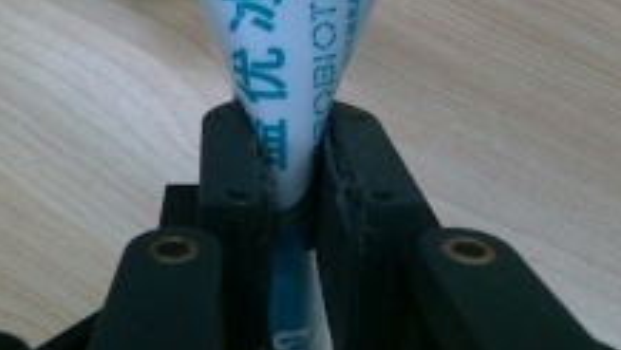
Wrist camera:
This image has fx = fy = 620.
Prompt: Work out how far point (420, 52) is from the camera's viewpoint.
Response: 23.8 cm

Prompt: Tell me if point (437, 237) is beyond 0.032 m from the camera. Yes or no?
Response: yes

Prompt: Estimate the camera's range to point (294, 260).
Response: 10.2 cm

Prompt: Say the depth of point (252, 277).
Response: 7.9 cm

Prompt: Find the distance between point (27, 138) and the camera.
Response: 23.0 cm

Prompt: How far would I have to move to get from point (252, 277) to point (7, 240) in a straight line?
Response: 17.6 cm

